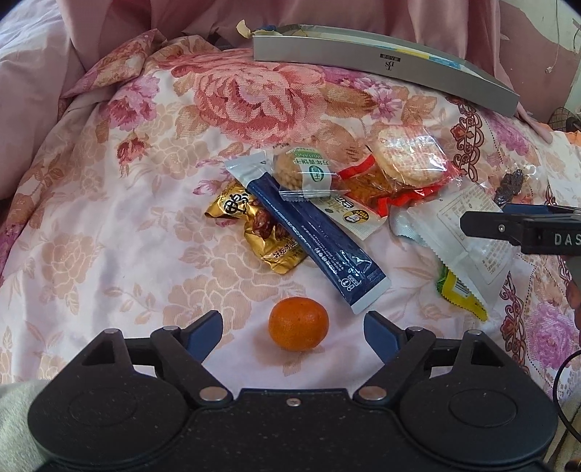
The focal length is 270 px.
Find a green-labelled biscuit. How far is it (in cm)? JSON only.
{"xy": [305, 172], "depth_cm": 20.9}
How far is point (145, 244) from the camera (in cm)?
19.8
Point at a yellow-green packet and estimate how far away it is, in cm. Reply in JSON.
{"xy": [461, 290], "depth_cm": 18.9}
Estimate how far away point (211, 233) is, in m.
0.219
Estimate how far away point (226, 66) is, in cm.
25.8
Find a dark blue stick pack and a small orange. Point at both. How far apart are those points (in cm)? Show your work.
Dark blue stick pack: at (312, 236), depth ~ 20.2 cm
Small orange: at (298, 322), depth ~ 15.7 cm
Gap in the image plane ~ 5.4 cm
Depth gap = 20.2 - 15.7 = 4.5 cm
Straight-line distance = sqrt(gap in the image plane**2 + depth gap**2) = sqrt(5.4**2 + 4.5**2) = 7.0 cm
